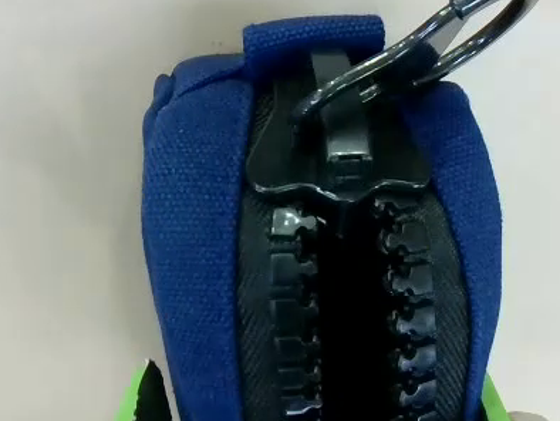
* **distance camera to the point at (397, 386):** 91 millimetres
* **the point at (410, 171) depth (from camera):** 91 millimetres
* **distant one of the point at (502, 67), the navy-blue fabric pouch at (324, 333):** the point at (502, 67)
* **the point at (94, 3) distance from viewpoint:** 152 millimetres
* **camera-nearest of the point at (270, 16) and the point at (462, 289):** the point at (462, 289)
* **the point at (54, 286) depth (from camera):** 194 millimetres
* **the navy-blue fabric pouch at (324, 333) to the point at (397, 386) straight line:** 17 millimetres
